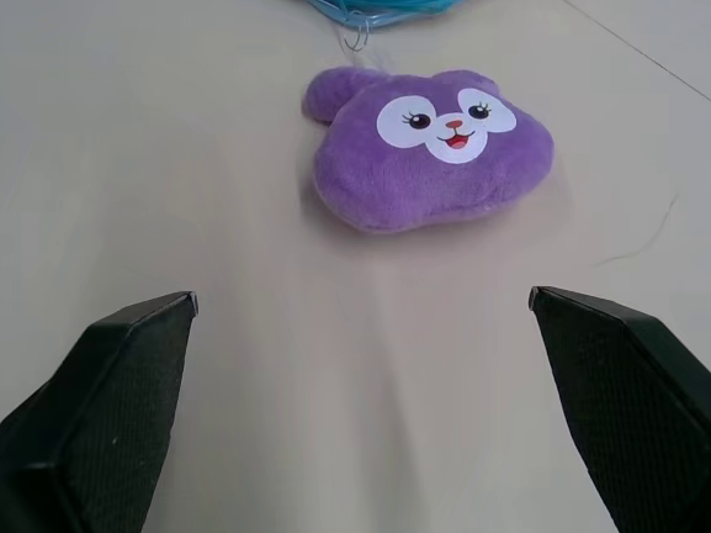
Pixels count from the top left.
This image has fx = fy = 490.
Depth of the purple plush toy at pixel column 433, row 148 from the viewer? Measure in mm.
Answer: 193 mm
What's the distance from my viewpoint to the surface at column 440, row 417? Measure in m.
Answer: 0.182 m
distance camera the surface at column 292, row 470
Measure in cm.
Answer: 16.8 cm
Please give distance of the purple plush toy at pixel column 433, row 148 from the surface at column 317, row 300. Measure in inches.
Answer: 3.1 in
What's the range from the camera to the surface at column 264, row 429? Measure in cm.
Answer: 17.4 cm
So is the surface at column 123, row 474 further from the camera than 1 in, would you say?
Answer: Yep
